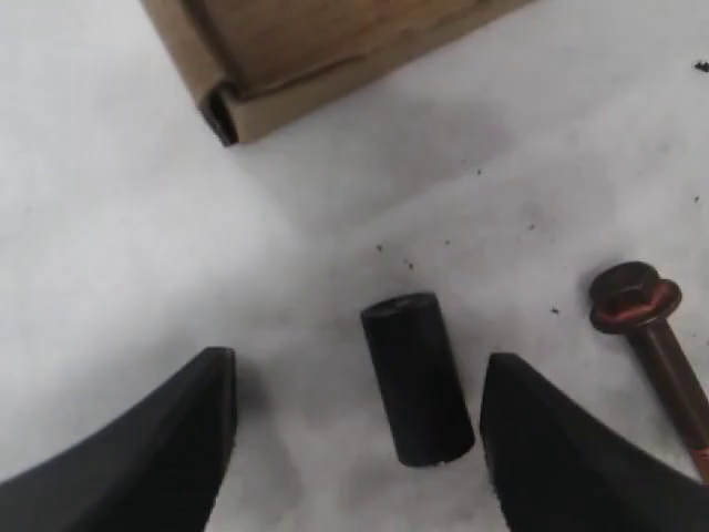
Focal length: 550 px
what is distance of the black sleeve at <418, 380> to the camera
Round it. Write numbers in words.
twelve centimetres
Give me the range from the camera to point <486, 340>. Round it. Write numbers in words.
fourteen centimetres
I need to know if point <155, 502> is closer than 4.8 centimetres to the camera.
no
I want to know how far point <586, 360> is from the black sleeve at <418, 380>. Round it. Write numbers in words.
six centimetres
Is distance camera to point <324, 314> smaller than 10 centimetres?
no
